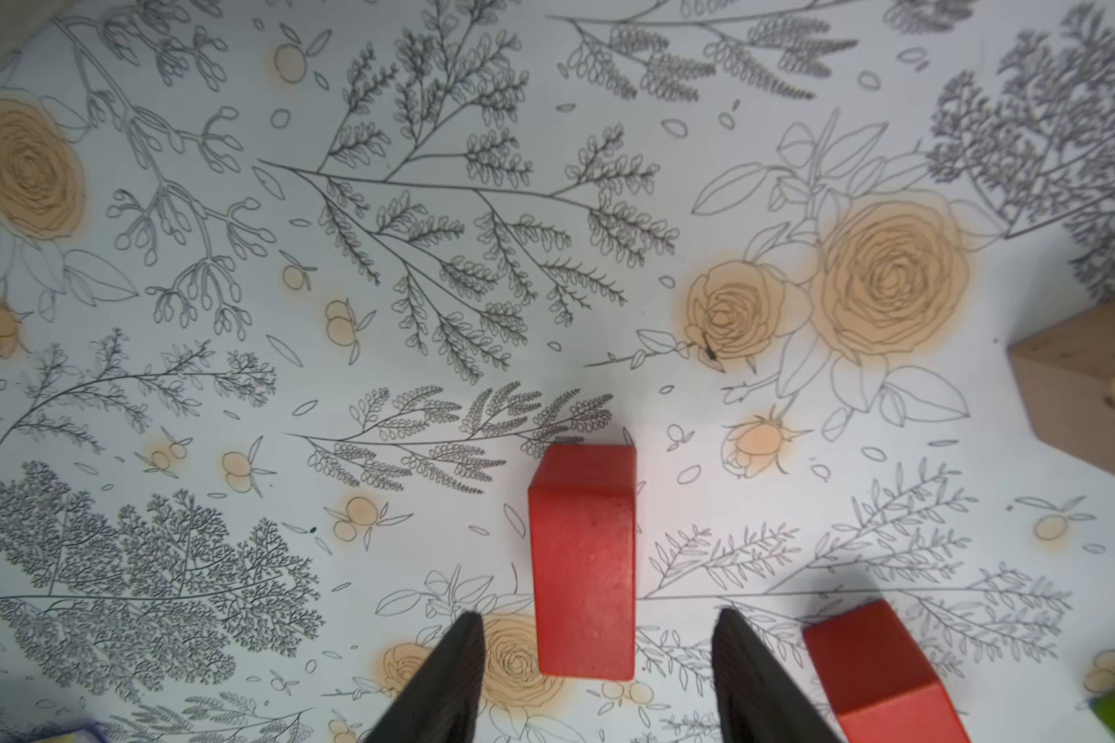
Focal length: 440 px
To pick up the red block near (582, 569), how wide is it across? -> Something like 1.1 in.
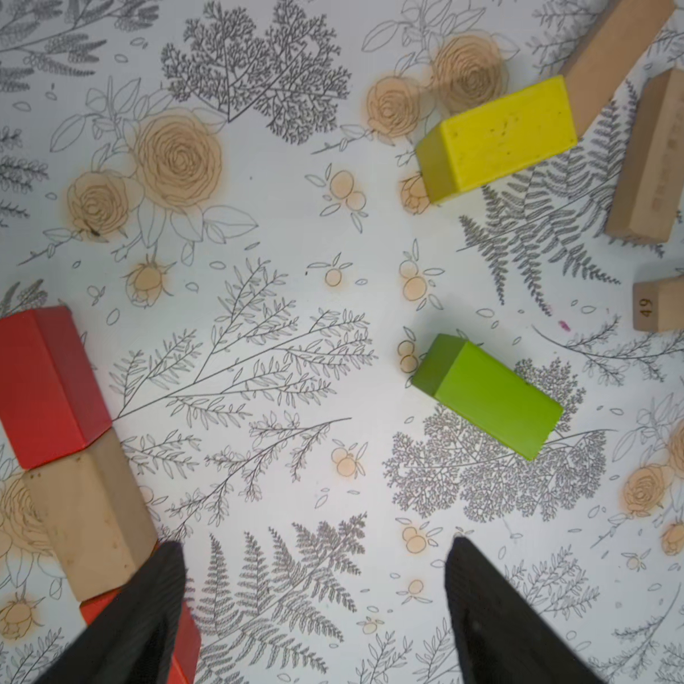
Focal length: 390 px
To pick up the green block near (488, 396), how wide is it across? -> Something like 1.1 in.
